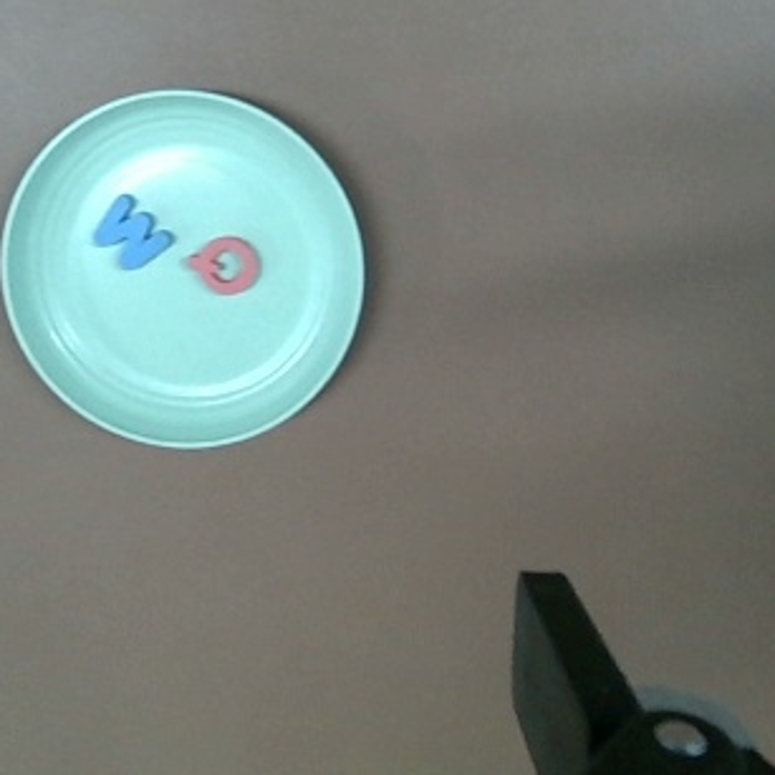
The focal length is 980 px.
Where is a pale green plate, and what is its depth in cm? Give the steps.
Pixel: (183, 266)
Opposite edges: (183, 92), (183, 448)
Span in pixels = 448 − 92 = 356 px
Real span ≈ 20.1 cm
Depth = focal length × real span / span in pixels = 980 × 20.1 / 356 = 55.3 cm
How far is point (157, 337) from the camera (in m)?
0.564
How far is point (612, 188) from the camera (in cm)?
54.3
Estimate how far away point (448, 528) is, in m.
0.584
